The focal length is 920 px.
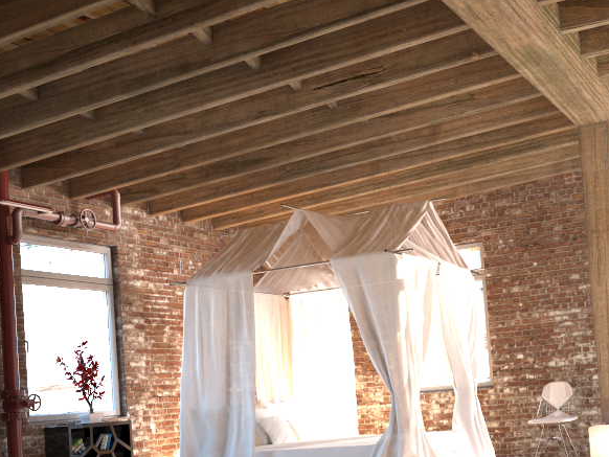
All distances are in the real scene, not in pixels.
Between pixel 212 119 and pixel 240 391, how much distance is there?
240cm

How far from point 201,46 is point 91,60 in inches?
29.8

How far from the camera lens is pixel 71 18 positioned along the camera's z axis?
5.86m

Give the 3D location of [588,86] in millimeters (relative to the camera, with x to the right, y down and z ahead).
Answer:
(2236, -1131, 7280)

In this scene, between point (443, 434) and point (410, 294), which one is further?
point (443, 434)

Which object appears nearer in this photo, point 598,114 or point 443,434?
point 598,114

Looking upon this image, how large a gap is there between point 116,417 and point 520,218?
16.8 feet

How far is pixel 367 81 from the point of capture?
742cm

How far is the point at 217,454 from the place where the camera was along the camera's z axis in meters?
8.40

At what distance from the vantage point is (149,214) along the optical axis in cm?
1069

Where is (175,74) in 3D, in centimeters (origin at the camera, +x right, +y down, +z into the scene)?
(-90, -106, 688)

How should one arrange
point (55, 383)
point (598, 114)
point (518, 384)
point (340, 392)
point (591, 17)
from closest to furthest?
point (591, 17)
point (598, 114)
point (55, 383)
point (340, 392)
point (518, 384)

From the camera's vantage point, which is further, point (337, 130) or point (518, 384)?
point (518, 384)

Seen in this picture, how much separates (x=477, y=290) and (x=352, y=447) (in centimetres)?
393

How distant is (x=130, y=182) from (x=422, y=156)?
2.92 m

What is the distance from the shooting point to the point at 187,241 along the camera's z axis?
11.2m

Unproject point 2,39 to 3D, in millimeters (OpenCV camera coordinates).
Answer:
(-1801, -1116, 6062)

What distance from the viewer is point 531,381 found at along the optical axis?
1058 cm

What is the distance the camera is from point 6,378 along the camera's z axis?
27.4ft

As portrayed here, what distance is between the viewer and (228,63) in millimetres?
6703

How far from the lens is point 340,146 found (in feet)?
29.0

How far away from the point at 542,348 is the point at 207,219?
4.36m

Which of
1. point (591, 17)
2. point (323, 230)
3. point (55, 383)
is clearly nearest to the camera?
point (591, 17)
